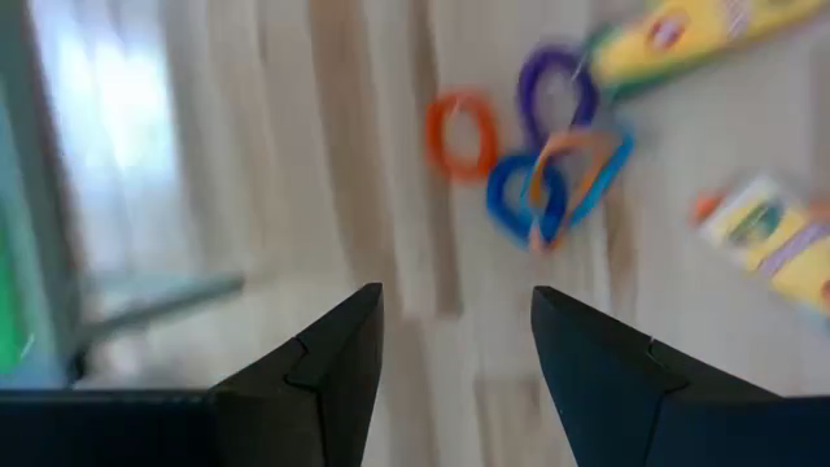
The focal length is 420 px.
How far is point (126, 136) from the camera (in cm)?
36.7
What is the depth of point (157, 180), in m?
0.361
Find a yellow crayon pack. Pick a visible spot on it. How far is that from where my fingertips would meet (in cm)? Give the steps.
Where the fingertips would meet: at (456, 310), depth ≈ 11.0 cm
Yellow crayon pack: at (761, 226), depth ≈ 19.9 cm
Forward = object depth - fingertip depth = 19.9 - 11.0 = 8.9 cm
Right of the fingertips ≈ 15.5 cm
Down from the fingertips ≈ -2.4 cm
Straight-line distance = sqrt(forward^2 + right^2 + down^2) = sqrt(8.9^2 + 15.5^2 + (-2.4)^2) = 18.0 cm
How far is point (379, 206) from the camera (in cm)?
28.9
